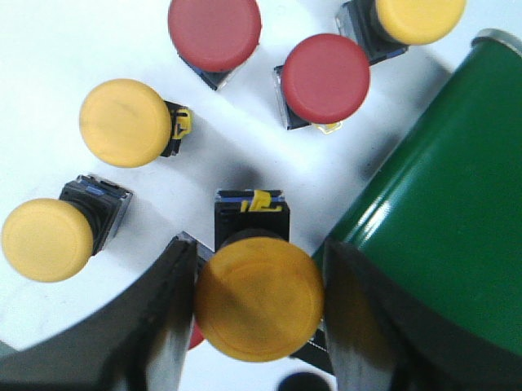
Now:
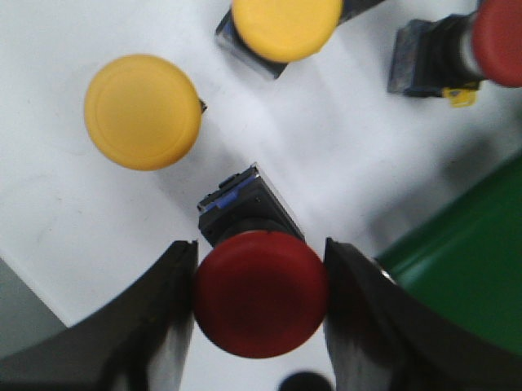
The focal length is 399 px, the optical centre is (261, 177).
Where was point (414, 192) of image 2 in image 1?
[341, 201]
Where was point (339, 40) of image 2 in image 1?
[226, 100]
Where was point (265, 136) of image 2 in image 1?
[193, 198]
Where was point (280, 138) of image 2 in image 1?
[206, 195]
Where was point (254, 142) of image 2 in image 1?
[185, 206]
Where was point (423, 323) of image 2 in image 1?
on the gripper
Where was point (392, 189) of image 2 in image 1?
[320, 205]
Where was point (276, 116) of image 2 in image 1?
[196, 179]
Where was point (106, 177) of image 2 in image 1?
hidden
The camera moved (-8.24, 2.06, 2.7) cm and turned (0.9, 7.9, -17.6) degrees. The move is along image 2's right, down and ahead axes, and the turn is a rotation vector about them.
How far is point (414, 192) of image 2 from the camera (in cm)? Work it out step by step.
Same point in image 1: (341, 201)
Lens distortion: small
Without the rotation = (341, 201) rotated by (-0.9, -7.9, 17.6) degrees = (274, 221)
Disparity in x = 274 - 414 = -140 px
Pixels from centre = 274 - 261 = 13 px
Depth = (focal length · move right - pixels from centre · move ahead) / disparity = (399 · (-8.24) - 13 · 2.7) / (-140) = (-3287.76 - 35.1) / (-140) = -3322.86 / (-140) = 23.7 cm
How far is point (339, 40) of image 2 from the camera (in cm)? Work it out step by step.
Same point in image 1: (226, 100)
Lens distortion: small
Without the rotation = (226, 100) rotated by (-0.9, -7.9, 17.6) degrees = (195, 90)
Disparity in x = 195 - 339 = -144 px
Pixels from centre = 195 - 261 = -66 px
Depth = (focal length · move right - pixels from centre · move ahead) / disparity = (399 · (-8.24) - (-66) · 2.7) / (-144) = (-3287.76 - (-178.2)) / (-144) = -3109.56 / (-144) = 21.6 cm
